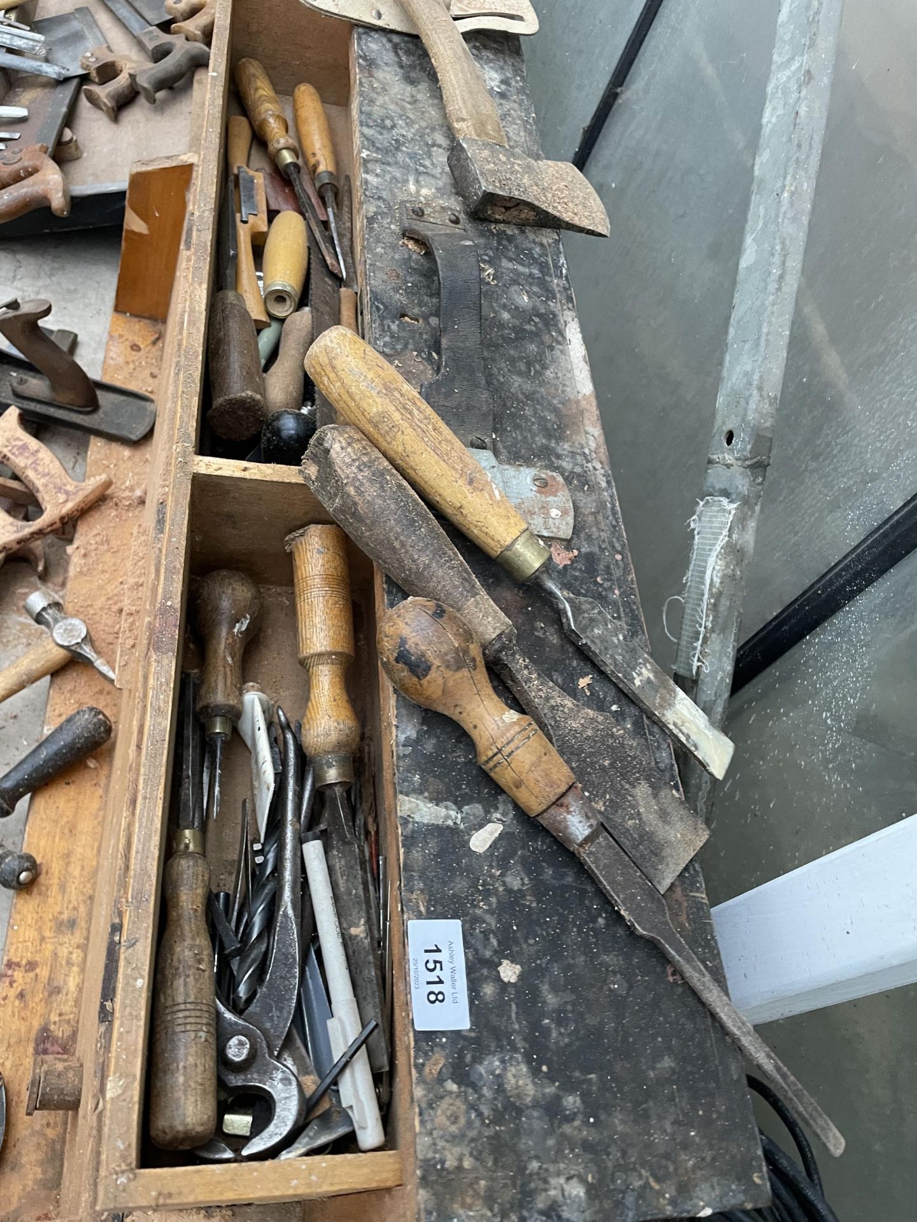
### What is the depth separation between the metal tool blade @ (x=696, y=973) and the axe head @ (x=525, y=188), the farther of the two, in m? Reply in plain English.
The extra depth of the axe head @ (x=525, y=188) over the metal tool blade @ (x=696, y=973) is 0.243 meters.

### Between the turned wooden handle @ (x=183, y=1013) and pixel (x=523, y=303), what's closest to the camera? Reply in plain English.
In the comparison between the turned wooden handle @ (x=183, y=1013) and pixel (x=523, y=303), the closer to the camera is the turned wooden handle @ (x=183, y=1013).

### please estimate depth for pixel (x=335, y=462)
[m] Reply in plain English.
The camera depth at pixel (x=335, y=462) is 0.587 meters.

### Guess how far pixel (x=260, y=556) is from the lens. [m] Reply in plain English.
By my estimate, pixel (x=260, y=556) is 0.748 meters from the camera.

